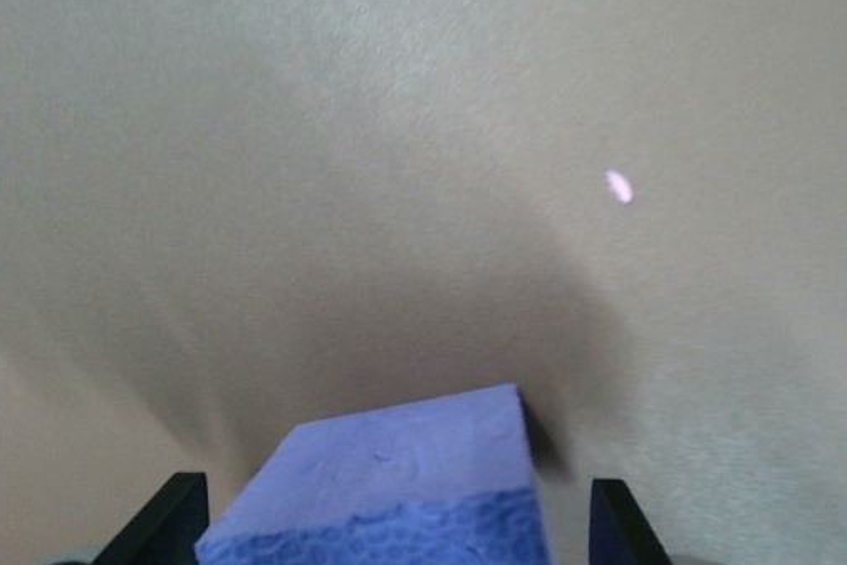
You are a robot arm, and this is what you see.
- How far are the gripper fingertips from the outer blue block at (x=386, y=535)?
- Approximately 58 mm.
